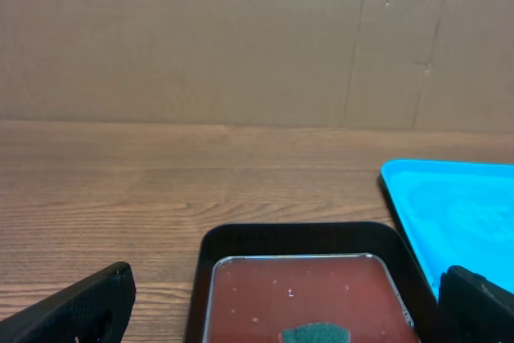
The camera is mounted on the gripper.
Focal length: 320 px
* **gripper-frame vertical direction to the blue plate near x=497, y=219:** down
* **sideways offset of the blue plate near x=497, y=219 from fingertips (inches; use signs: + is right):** 10
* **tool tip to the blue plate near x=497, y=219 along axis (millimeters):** 258
